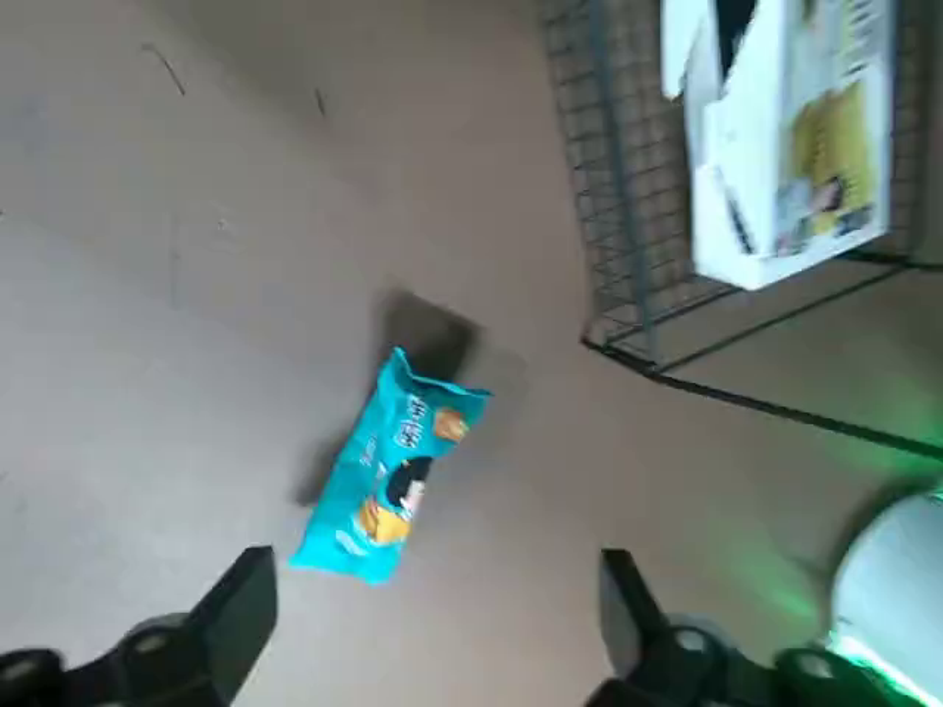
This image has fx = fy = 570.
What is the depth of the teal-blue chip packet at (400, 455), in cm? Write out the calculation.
Actual size ≈ 10.5 cm
Opposite edges: (342, 572), (437, 381)
Size in the image = √((437 - 342)² + (572 - 381)²) = 213 px
Distance from the camera = focal length × actual size / size in the image = 570 × 10.5 / 213 = 28.1 cm
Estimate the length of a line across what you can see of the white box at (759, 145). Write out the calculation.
Actual size ≈ 10.5 cm
Opposite edges: (688, 145), (890, 145)
Size in the image = 890 - 688 = 202 px
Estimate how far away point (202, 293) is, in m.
0.251
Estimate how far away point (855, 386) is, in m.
0.405
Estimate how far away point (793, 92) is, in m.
0.243
